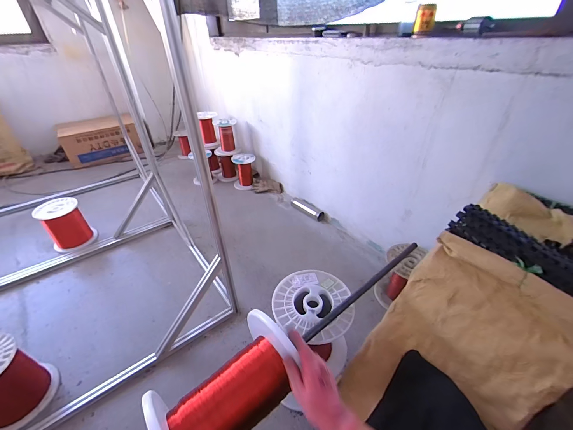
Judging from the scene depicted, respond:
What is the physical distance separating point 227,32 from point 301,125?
1023 millimetres

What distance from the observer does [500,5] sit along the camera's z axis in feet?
2.66

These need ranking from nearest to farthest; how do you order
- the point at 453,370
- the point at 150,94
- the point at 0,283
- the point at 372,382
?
1. the point at 453,370
2. the point at 372,382
3. the point at 0,283
4. the point at 150,94

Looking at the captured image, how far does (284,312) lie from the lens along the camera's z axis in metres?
0.63

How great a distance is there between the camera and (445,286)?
23.49 inches

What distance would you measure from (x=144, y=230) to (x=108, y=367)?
0.78 meters

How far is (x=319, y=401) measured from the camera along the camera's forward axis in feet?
1.35

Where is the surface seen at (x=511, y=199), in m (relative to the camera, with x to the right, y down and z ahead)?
(0.575, -0.040, 0.667)

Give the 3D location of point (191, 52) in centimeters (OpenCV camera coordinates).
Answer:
(-74.2, -127.5, 205.0)

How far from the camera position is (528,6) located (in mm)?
739

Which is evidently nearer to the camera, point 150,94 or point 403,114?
point 403,114

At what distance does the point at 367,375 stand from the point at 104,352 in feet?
3.17

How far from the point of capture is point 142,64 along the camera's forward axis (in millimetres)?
2048

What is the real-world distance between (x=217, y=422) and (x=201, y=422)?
0.082 feet

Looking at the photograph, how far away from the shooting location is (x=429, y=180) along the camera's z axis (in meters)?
1.01

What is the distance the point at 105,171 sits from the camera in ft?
7.53

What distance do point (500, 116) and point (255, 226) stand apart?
120.5 centimetres

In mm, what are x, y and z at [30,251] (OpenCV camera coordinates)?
(-1413, 200, 1441)

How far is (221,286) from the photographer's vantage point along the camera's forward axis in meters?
1.18

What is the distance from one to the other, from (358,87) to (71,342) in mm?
1543

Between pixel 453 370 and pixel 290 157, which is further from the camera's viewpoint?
pixel 290 157

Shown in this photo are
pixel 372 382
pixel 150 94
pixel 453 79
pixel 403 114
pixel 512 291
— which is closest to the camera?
pixel 512 291

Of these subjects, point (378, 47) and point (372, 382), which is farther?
point (378, 47)
